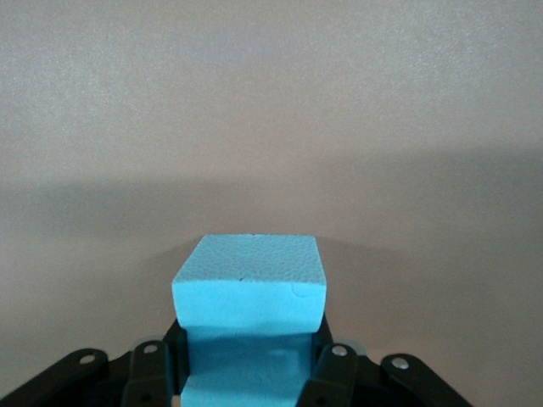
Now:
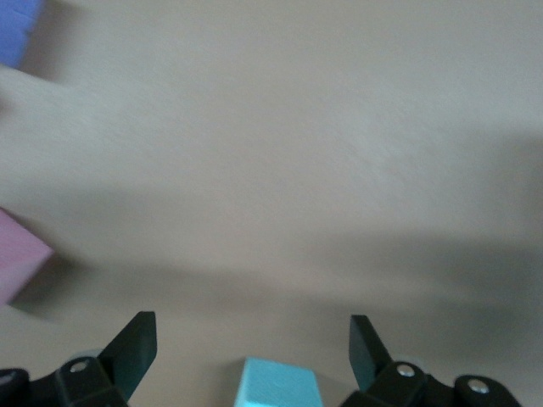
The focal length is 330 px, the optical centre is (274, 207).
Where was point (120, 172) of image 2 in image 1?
out of view
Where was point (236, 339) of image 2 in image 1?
[180, 222]
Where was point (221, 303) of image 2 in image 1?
[141, 168]
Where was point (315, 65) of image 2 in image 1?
out of view
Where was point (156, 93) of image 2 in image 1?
out of view
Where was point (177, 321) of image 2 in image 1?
[86, 213]
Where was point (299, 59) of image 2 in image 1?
out of view
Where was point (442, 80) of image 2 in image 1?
out of view
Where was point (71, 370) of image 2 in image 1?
on the gripper
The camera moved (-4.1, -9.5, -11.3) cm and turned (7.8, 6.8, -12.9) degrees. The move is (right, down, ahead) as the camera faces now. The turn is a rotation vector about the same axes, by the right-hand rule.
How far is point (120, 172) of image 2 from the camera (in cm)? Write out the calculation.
Match in image 1: out of view, so can't triangulate
Estimated depth ≈ 26.1 cm
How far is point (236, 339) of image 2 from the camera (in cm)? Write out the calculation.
Match in image 1: (180, 222)
Lens distortion: small
With the camera's turn undone = (180, 222) rotated by (-7.8, -6.8, 12.9) degrees = (129, 242)
Disparity in x = 129 − 236 = -107 px
Pixels from centre = 129 − 274 = -145 px
Depth = (focal length × move right − pixels from centre × move ahead) ÷ disparity = (330 × (-4.1) − (-145) × (-11.3)) ÷ (-107) = (-1353 − 1638.5) ÷ (-107) = -2991.5 ÷ (-107) = 28.0 cm
